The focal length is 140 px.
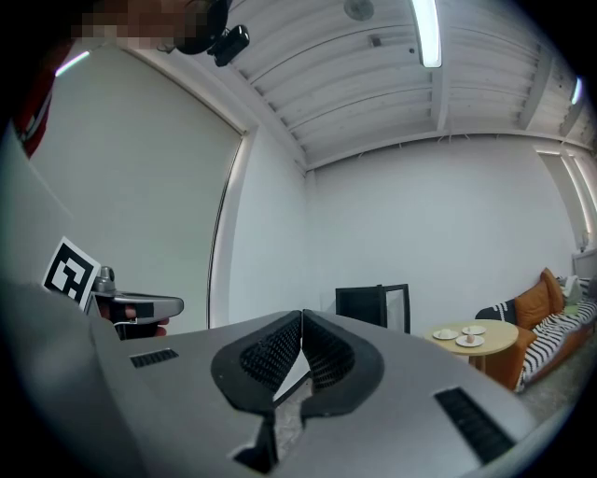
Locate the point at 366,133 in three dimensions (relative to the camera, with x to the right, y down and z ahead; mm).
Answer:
(902, -1460, 1533)

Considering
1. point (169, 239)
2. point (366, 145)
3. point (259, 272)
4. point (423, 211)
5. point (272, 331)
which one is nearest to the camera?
point (272, 331)

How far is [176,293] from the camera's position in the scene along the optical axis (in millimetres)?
662

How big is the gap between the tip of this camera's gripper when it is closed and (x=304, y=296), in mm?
1604

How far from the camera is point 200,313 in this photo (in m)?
0.77

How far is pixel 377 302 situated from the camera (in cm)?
103.0

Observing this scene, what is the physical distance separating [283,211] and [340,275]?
0.97 metres

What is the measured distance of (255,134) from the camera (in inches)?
44.99

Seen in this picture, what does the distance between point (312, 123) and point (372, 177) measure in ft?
3.40

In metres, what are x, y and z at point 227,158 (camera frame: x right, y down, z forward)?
(-0.666, -0.758, 1.091)

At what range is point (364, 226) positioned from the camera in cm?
155.2

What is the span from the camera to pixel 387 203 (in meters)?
1.46

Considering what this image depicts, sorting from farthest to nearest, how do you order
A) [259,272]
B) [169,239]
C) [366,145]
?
[366,145] > [259,272] > [169,239]

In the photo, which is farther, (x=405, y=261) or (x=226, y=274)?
(x=405, y=261)

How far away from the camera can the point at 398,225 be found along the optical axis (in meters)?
1.36

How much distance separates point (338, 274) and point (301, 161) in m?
1.64

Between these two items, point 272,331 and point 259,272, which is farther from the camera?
point 259,272

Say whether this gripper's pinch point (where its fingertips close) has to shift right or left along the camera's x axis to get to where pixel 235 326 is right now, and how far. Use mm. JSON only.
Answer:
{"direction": "left", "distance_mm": 34}

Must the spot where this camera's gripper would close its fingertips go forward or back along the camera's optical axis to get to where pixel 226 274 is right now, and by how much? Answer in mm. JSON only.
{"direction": "forward", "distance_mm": 710}

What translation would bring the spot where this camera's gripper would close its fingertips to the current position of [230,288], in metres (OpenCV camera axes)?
(-0.414, 0.234, 0.674)

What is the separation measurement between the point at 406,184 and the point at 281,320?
1.96m

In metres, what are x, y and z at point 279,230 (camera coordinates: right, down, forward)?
(-0.197, -0.104, 1.329)

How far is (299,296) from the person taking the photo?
148.9cm

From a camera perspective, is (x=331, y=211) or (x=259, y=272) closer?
(x=259, y=272)

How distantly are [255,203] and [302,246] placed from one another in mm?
838

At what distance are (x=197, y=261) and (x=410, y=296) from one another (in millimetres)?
1897

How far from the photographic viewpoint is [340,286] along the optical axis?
1542mm
